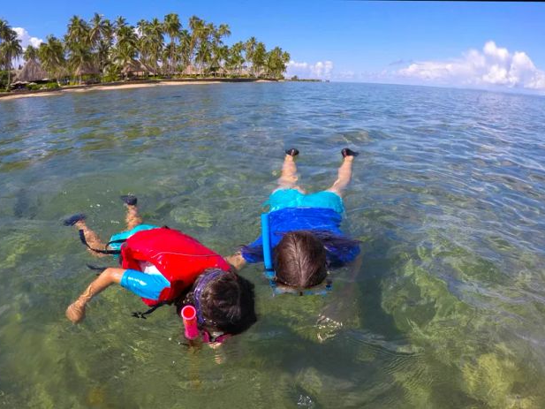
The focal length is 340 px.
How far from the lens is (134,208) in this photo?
5577 millimetres

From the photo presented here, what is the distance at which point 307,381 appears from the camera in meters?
2.88

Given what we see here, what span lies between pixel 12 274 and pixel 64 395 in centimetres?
222

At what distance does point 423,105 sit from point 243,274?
26.8 m

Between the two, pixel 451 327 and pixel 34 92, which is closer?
pixel 451 327

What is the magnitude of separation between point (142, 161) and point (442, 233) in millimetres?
7073

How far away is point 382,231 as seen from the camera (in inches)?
205

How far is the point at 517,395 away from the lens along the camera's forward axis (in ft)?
8.82

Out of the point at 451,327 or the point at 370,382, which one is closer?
the point at 370,382

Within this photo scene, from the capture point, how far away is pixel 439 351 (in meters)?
3.12

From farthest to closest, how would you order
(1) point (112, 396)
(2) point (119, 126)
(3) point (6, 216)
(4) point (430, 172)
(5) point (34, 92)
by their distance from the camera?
(5) point (34, 92)
(2) point (119, 126)
(4) point (430, 172)
(3) point (6, 216)
(1) point (112, 396)

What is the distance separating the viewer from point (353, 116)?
57.5 feet

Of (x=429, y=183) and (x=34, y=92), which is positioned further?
(x=34, y=92)

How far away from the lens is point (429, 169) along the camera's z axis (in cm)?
831

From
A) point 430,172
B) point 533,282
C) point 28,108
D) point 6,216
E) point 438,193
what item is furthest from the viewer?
point 28,108

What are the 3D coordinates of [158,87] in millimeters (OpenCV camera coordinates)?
(-16426, -16846, 49359)

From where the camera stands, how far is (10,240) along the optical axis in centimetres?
497

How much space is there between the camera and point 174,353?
3.12m

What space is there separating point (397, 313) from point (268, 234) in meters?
1.64

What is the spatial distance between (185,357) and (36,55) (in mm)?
79263

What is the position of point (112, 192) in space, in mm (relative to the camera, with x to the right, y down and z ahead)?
(-3120, -241, 6704)

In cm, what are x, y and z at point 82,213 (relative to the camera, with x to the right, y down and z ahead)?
(-325, 15, 589)

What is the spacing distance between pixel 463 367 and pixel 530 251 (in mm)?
2761
